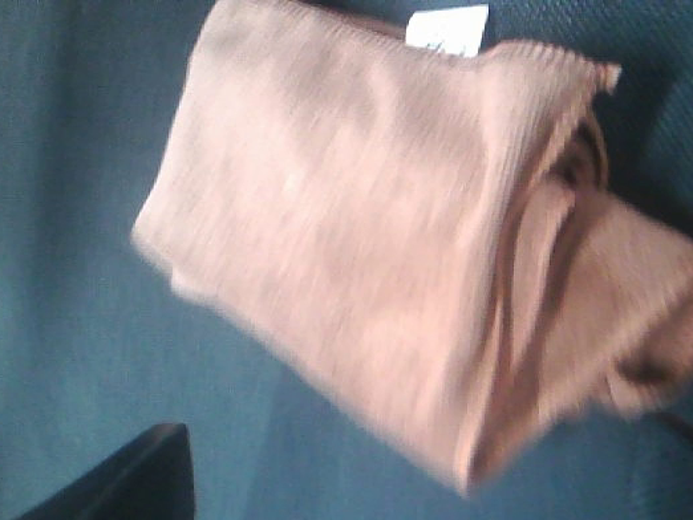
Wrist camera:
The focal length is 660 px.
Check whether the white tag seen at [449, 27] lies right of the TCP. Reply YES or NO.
YES.
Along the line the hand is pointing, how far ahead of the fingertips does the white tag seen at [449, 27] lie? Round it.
Approx. 0.11 metres.
